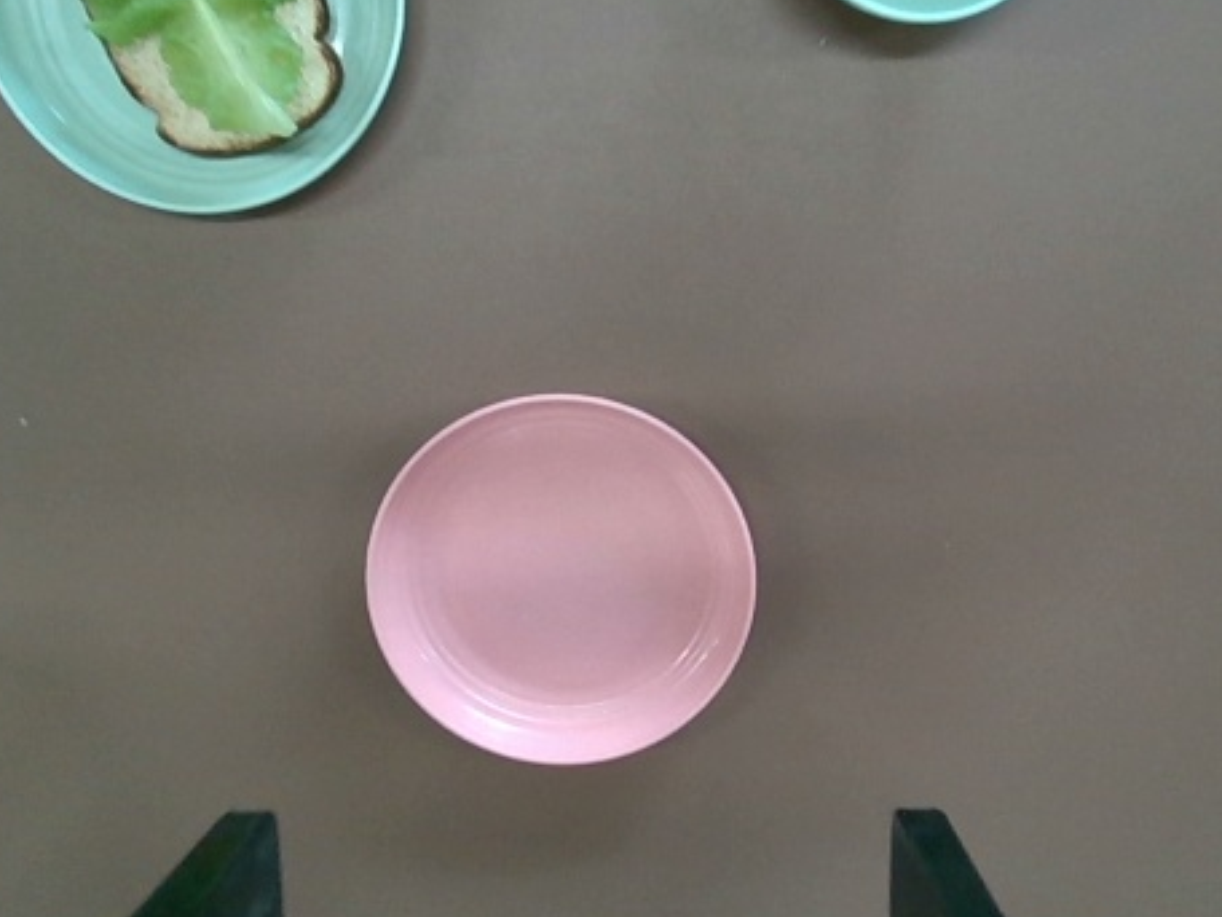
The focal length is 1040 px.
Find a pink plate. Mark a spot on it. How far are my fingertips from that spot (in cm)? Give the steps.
Where the fingertips would meet: at (589, 833), depth ≈ 16.4 cm
Pink plate: at (558, 561), depth ≈ 55.1 cm
Ahead = object depth − fingertip depth = 55.1 − 16.4 = 38.7 cm
Right of the fingertips ≈ -4.0 cm
Down from the fingertips ≈ 0.2 cm
Distance = √(ahead² + right² + down²) = √(38.7² + (-4.0)² + 0.2²) = 38.9 cm
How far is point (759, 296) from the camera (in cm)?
52.5
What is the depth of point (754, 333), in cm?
52.9
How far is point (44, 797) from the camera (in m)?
0.576
